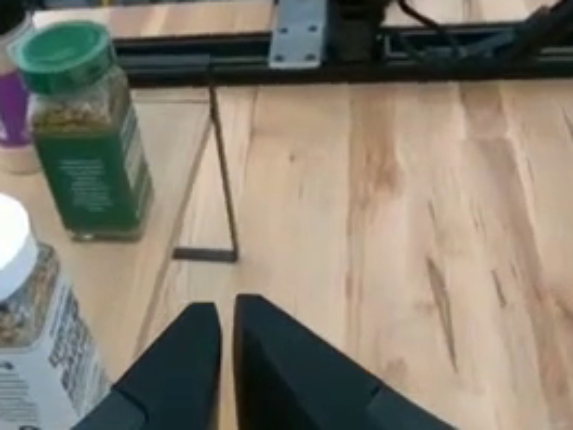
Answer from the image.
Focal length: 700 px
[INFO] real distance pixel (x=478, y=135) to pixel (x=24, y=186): 40.7 cm
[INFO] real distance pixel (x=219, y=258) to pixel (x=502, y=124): 28.4 cm
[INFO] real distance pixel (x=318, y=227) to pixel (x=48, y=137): 29.4 cm
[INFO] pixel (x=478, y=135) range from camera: 64.5 cm
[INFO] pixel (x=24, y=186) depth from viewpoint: 39.5 cm
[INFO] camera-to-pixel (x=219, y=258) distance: 54.7 cm
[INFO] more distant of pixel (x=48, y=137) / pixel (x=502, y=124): Pixel (x=502, y=124)
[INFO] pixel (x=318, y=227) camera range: 56.9 cm
